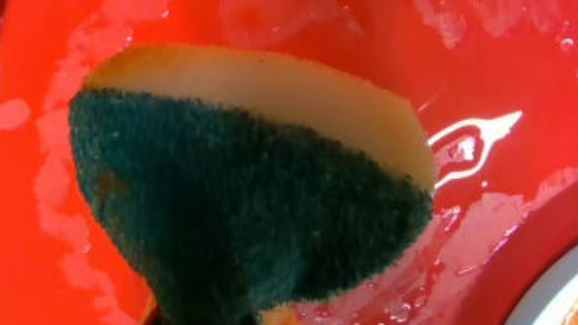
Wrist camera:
Camera distance of the surface at 460,246? (in inches)
=> 9.6
Report the depth value at the surface at 95,147. (in inches)
=> 2.9
The surface at 63,137 is how far from the surface at 41,314? (in inches)
=> 2.7
For this image, determine the depth of the surface at 41,314. (in inches)
=> 7.3
If I'm looking through this camera, how far away is the surface at 457,271? (in inches)
=> 9.8
What's the 3D distance the surface at 457,271 to the surface at 450,260? (in inches)
=> 0.3
